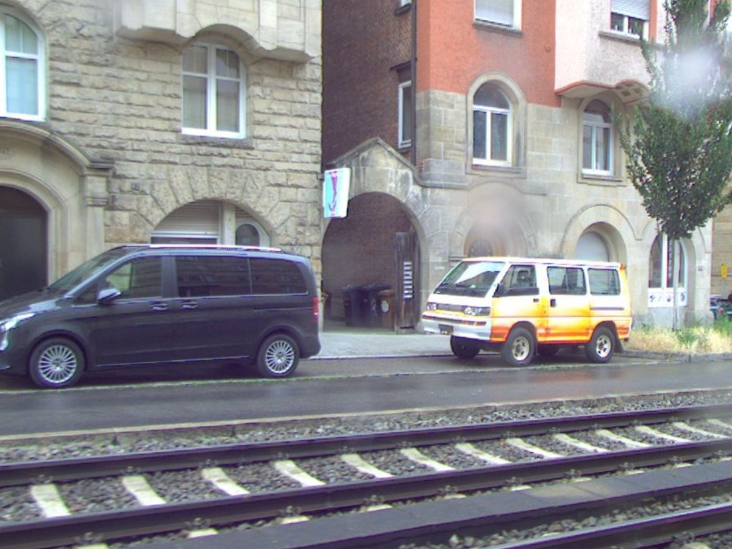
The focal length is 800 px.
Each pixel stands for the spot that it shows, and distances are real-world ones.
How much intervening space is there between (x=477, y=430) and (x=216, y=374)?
15.9 feet

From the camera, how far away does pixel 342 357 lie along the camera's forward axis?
14.3 metres

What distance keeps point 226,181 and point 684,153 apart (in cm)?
1017

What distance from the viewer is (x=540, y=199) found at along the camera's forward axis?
21.4 meters

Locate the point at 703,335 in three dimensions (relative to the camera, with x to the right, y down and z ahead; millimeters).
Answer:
(7424, 1295, 17820)

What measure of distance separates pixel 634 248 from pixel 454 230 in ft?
21.8

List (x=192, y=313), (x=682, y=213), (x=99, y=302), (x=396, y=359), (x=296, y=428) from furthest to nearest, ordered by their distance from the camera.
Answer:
1. (x=682, y=213)
2. (x=396, y=359)
3. (x=192, y=313)
4. (x=99, y=302)
5. (x=296, y=428)

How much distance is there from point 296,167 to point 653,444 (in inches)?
453

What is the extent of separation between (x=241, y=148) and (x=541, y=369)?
293 inches

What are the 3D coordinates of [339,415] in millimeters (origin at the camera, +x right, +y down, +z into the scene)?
(-278, 1389, 8172)

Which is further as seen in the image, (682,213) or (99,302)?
(682,213)

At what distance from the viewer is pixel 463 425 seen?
26.9 ft

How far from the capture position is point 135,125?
15.5 meters

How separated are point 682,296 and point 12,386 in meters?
20.7

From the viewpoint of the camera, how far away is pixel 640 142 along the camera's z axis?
1897 centimetres

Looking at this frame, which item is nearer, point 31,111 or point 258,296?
point 258,296

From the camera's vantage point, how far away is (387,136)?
68.1 ft

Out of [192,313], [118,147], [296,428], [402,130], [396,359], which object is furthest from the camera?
[402,130]

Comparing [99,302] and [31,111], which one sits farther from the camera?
[31,111]

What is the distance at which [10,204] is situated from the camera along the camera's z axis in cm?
1482

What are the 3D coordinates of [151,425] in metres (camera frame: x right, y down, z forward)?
(-1.91, 1.30, 7.04)

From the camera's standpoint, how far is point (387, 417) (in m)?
8.39

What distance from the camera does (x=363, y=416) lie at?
326 inches
